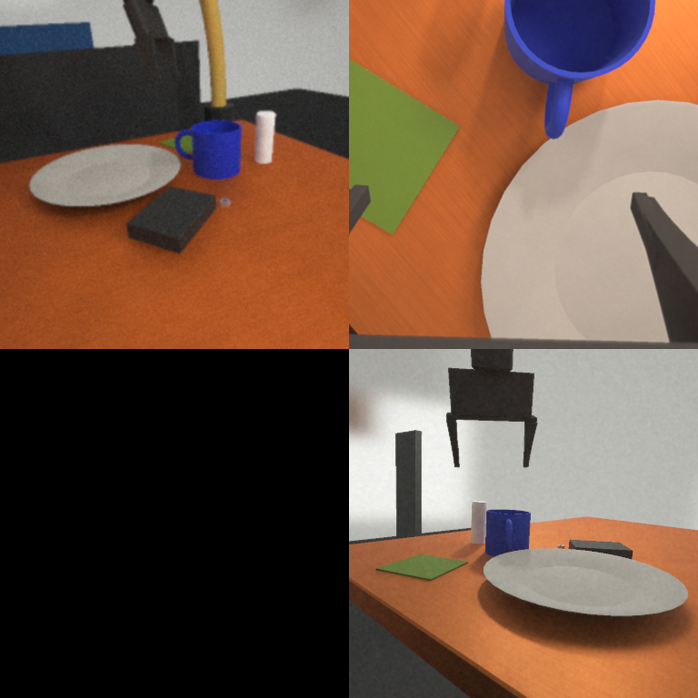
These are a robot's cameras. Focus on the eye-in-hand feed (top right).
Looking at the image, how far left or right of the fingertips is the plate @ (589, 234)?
53 mm to the right
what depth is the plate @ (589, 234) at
296 mm
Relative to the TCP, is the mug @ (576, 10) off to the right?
yes
